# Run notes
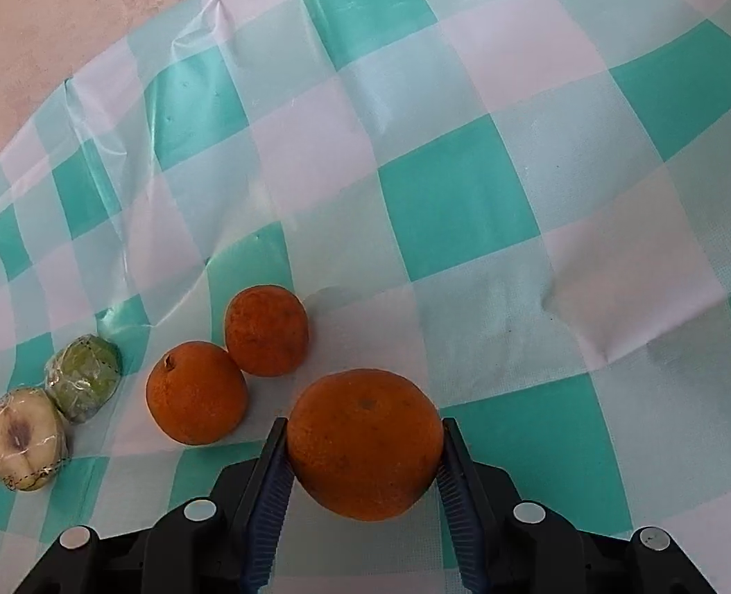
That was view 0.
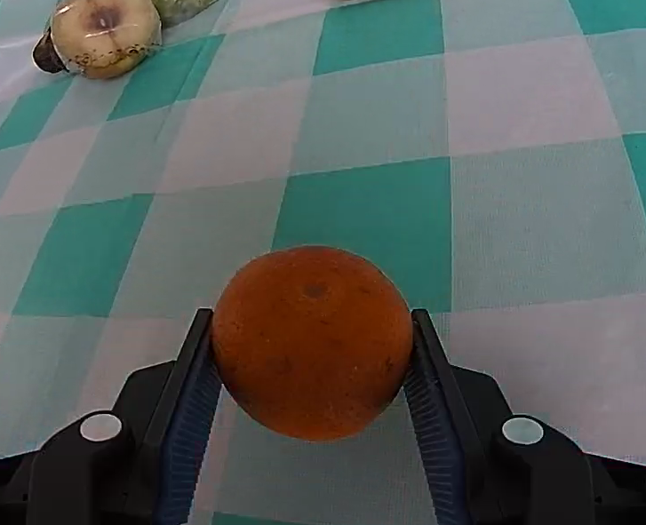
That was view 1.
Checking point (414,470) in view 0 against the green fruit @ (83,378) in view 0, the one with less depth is point (414,470) in view 0.
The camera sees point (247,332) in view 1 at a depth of 0.104 m.
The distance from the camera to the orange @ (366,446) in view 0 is 0.096 m.
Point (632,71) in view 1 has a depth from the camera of 0.165 m.
